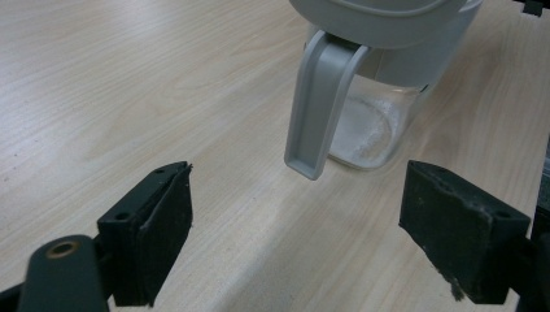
Question: What's the camera-distance offset of the surface at 267,224 beyond the lid seen at 387,16? (Unit: mm) Roughly is fine.
Answer: 62 millimeters.

Question: How far from the camera would you say the jar seen at 379,111 is? (Unit: mm) Roughly is fine.
Answer: 229 millimeters.

Question: What's the depth to the surface at 267,24? (Unit: mm) Roughly is fine.
Answer: 322 millimeters.

Question: How far is the surface at 234,139 from where the picture was taken? (Unit: mm) Roughly is fine.
Answer: 203 millimeters.

Question: Under 200 millimeters from the camera, the surface at 209,60? (yes/no)
Answer: No.

